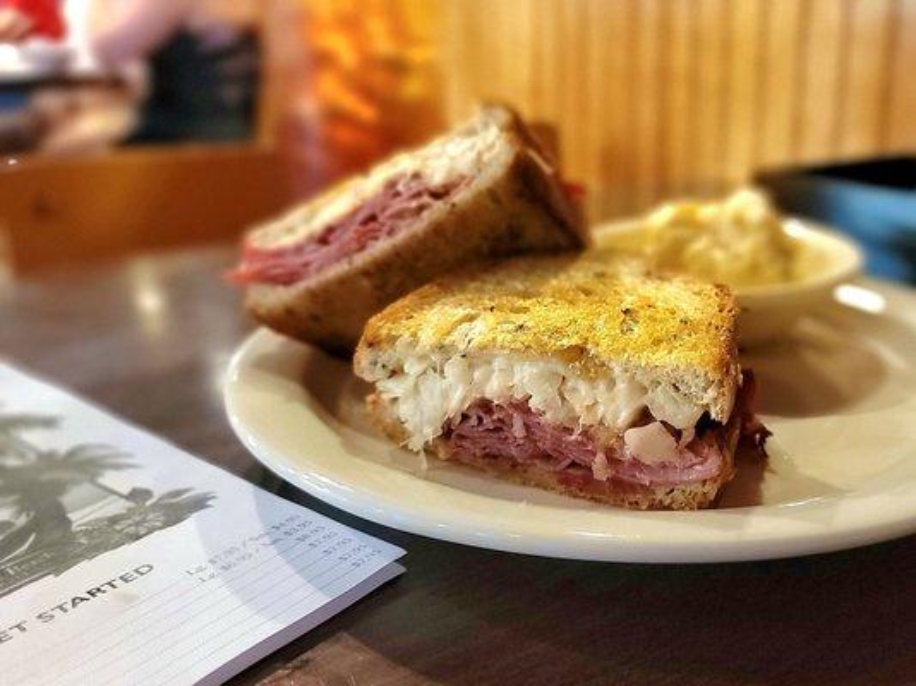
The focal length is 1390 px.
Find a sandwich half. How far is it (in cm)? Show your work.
Pixel: (566, 381)
Edges: (357, 350), (748, 405)
Size in the image = sqrt((748 - 357)**2 + (405 - 350)**2) = 395 px
Actual size ~ 11.0 cm
Distance = focal length * actual size / size in the image = 1390 * 11.0 / 395 = 38.7 cm
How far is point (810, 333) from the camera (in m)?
0.52
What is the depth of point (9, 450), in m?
0.45
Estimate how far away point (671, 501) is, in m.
0.37
